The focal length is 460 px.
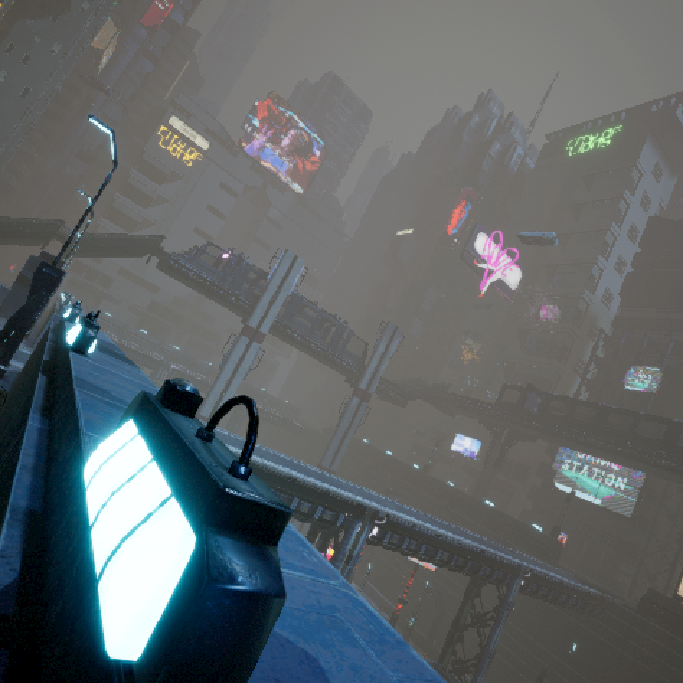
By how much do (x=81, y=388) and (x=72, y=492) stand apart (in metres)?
2.02

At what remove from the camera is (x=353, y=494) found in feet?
71.3

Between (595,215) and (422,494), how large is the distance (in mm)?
53771

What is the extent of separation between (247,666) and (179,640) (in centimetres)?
16

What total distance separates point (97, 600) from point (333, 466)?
48899 mm

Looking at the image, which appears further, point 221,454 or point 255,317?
point 255,317

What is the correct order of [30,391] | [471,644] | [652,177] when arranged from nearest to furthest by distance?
[30,391] → [471,644] → [652,177]

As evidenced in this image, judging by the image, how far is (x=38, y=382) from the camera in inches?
197

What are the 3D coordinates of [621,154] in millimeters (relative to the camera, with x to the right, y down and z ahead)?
(46197, -30631, 74918)

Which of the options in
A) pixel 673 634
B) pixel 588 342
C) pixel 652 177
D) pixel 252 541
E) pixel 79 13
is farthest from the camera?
pixel 652 177

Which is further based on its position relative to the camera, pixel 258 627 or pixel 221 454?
pixel 221 454

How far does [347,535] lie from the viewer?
2142cm

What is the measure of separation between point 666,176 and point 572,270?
988 inches

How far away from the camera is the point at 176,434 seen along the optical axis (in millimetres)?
1350

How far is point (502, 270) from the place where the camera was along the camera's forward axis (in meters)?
75.9

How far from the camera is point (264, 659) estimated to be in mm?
1232

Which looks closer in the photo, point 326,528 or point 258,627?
point 258,627

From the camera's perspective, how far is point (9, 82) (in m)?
49.9

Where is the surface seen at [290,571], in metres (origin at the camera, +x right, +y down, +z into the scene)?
(-0.21, 0.98, 1.96)

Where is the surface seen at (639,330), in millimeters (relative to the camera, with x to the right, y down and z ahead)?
(36625, -1292, 55683)

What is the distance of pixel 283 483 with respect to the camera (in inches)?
753

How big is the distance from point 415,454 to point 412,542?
184 feet

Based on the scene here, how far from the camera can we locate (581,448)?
45.5 meters
